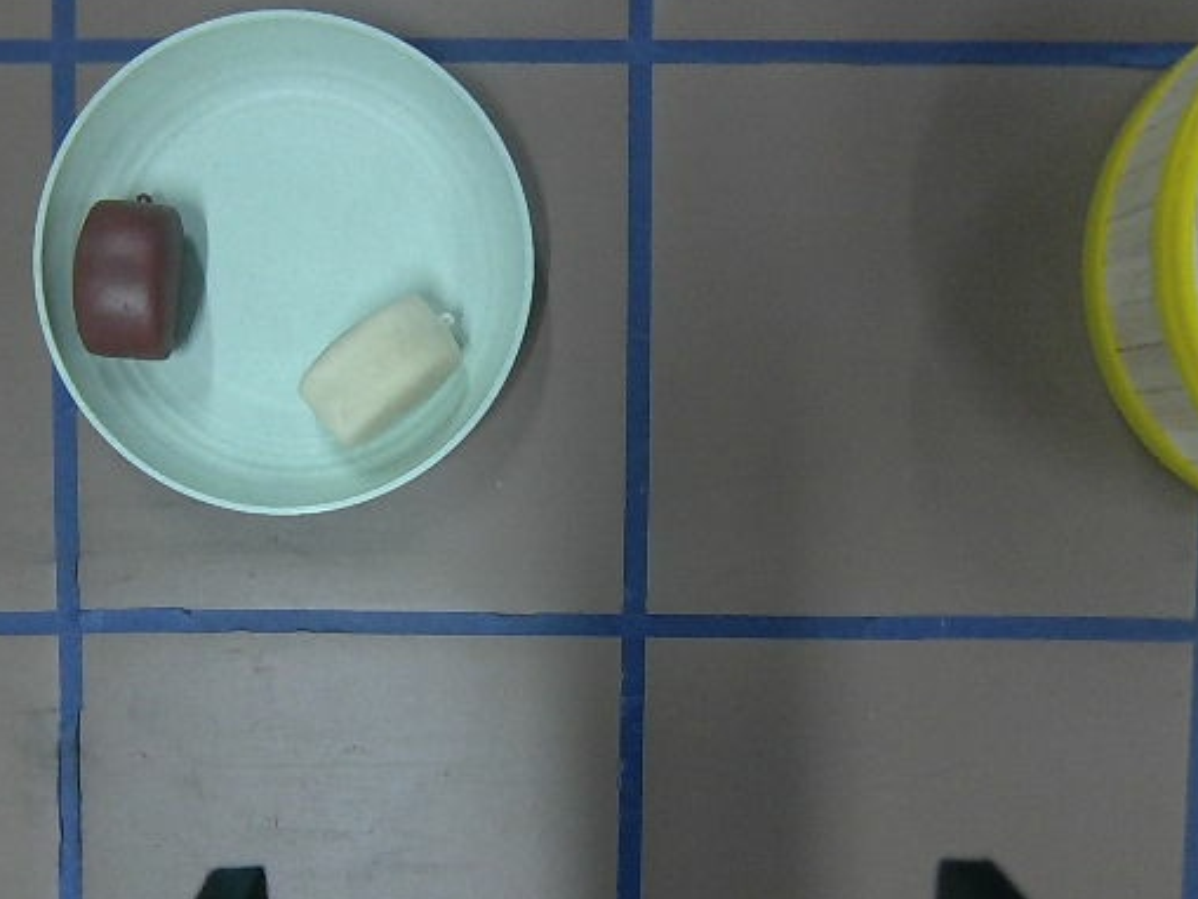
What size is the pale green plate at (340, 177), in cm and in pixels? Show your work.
Actual size: about 19.7 cm
Edge pixels: (260, 12), (306, 511)
Size in the image = sqrt((306 - 260)^2 + (511 - 12)^2) = 501 px
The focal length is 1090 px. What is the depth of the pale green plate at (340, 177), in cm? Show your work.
Distance = focal length * actual size / size in the image = 1090 * 19.7 / 501 = 42.9 cm
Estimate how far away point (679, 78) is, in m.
0.450
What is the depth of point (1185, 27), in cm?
44.6
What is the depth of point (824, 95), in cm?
45.0
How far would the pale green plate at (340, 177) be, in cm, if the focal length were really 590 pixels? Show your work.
Distance = focal length * actual size / size in the image = 590 * 19.7 / 501 = 23.2 cm
